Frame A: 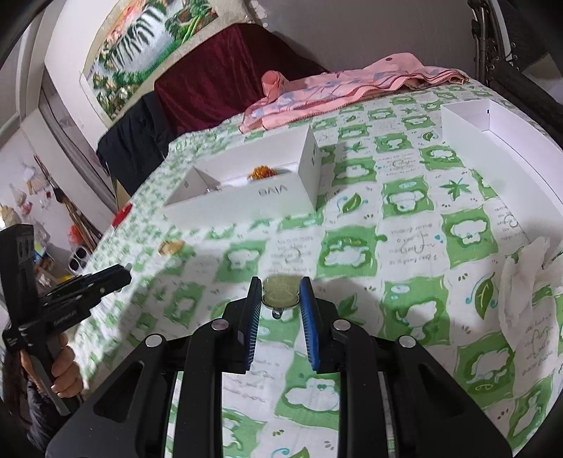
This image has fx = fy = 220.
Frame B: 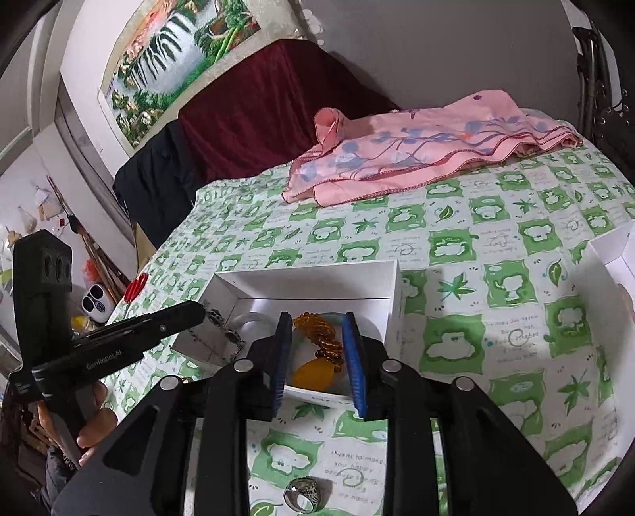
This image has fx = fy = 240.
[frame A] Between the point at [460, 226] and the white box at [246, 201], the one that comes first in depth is the point at [460, 226].
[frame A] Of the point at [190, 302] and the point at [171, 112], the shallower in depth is the point at [190, 302].
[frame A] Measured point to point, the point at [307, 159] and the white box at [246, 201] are 2.7 inches apart.
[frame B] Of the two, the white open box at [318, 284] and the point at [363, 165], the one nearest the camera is the white open box at [318, 284].
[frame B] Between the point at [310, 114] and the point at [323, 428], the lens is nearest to the point at [323, 428].
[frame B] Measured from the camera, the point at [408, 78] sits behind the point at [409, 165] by 7.0 inches.
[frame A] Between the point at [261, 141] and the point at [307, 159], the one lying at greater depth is the point at [261, 141].
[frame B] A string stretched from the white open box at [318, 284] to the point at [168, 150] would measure 35.2 inches.
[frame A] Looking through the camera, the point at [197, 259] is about 8.6 inches away.
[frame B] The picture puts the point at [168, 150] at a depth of 29.0 inches.
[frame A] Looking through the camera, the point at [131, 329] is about 7.2 inches away.
